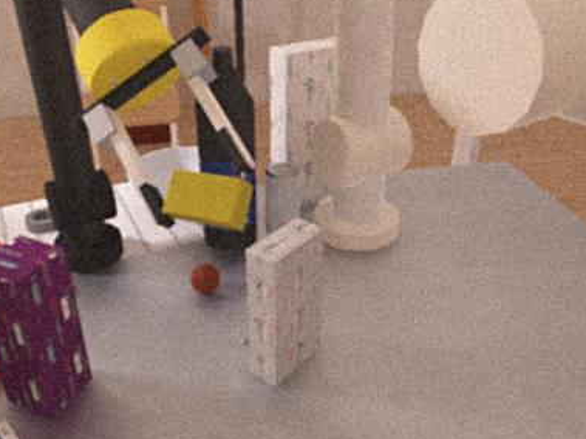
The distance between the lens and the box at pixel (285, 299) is 66.4 centimetres.
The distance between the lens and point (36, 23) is 76.4 centimetres.
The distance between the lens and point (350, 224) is 96.8 centimetres.
